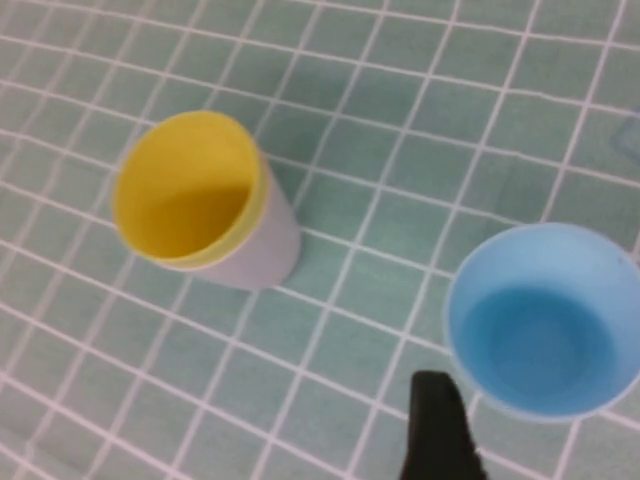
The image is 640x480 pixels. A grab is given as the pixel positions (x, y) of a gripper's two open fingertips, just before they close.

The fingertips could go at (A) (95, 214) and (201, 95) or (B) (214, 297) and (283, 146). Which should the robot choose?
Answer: B

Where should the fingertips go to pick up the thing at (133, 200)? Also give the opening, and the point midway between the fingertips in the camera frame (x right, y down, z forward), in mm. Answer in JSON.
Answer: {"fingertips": [[152, 271], [265, 143]], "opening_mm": 90, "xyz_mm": [-54, -21, 319]}

